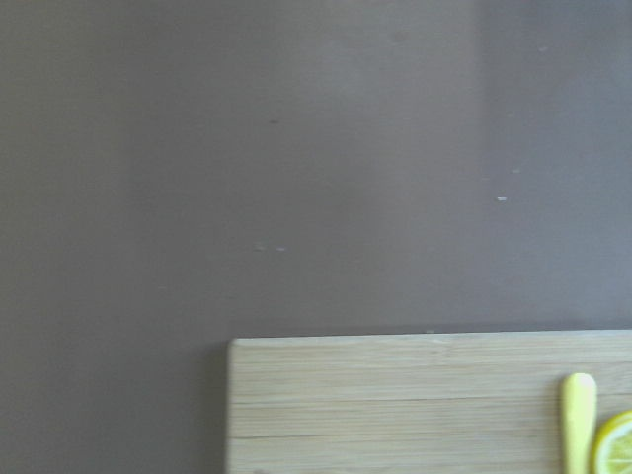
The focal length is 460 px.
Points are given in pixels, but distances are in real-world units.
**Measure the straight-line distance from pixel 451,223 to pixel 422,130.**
2.9 inches.

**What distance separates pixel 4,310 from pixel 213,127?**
7.8 inches.

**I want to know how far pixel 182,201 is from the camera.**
13.2 inches.

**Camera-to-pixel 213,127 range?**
13.3 inches.

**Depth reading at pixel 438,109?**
13.5 inches.

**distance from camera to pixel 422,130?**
13.5 inches.

